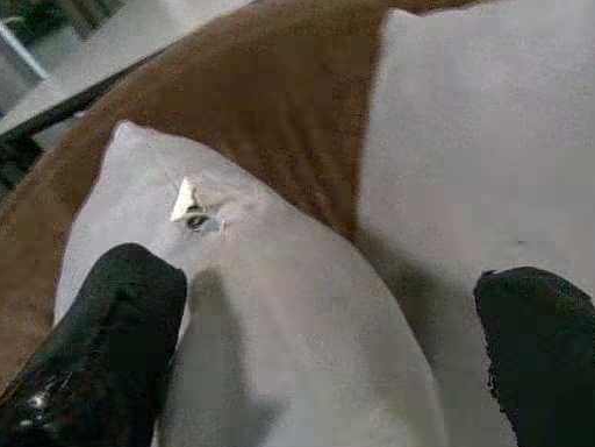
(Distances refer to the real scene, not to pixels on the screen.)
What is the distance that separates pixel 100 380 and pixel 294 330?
4.2 cm

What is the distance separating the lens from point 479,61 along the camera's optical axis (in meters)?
0.218

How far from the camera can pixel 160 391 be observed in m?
0.075

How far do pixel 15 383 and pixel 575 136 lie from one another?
0.190m

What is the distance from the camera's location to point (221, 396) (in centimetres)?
8.7

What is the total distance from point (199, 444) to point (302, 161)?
388mm

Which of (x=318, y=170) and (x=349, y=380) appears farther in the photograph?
(x=318, y=170)

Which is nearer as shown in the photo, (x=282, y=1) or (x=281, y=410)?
(x=281, y=410)

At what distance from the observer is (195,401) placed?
0.280 feet

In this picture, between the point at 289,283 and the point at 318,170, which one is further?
the point at 318,170

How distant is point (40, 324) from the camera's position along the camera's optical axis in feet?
1.723

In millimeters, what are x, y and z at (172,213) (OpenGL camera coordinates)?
(-35, 3, -133)

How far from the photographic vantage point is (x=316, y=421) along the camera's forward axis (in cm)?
8.5

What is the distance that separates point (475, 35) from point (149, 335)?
8.57 inches

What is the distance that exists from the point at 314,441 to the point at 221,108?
43.5cm

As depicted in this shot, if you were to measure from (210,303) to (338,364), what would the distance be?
0.101 ft

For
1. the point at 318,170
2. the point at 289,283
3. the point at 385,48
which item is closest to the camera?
the point at 289,283

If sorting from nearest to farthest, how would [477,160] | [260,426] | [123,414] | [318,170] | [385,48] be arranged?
[123,414] → [260,426] → [477,160] → [385,48] → [318,170]

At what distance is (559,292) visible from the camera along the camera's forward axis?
0.274 ft

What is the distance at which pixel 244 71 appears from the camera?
468 millimetres

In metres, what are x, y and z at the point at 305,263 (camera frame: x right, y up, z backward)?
(0.002, -0.010, -0.115)

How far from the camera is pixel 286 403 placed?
0.285 feet

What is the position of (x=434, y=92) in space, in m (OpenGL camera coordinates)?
(0.069, 0.066, -0.238)
